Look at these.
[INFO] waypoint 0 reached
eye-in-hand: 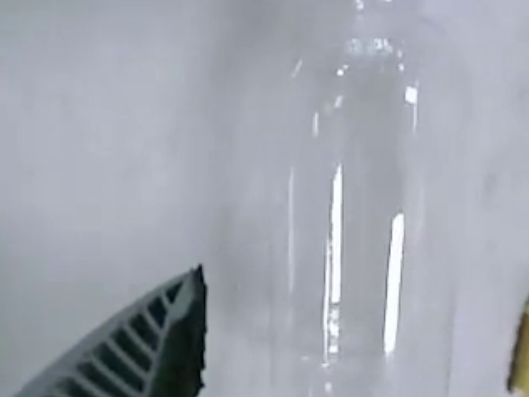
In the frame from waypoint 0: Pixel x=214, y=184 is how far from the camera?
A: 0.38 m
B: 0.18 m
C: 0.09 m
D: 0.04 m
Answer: B
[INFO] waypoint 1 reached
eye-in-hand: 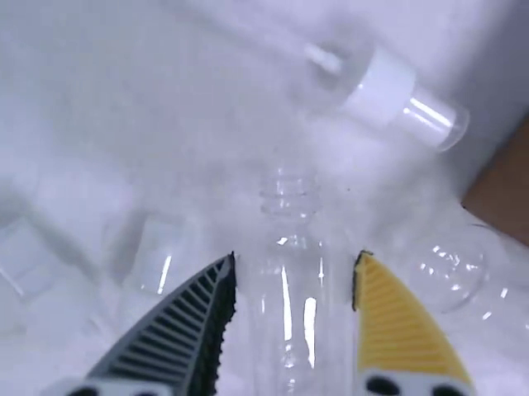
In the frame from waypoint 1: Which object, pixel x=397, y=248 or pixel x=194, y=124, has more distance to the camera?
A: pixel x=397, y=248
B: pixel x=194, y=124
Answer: A
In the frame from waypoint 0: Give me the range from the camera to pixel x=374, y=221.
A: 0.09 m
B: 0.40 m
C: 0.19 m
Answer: C
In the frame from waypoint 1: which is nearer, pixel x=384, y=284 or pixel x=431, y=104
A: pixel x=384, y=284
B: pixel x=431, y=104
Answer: A
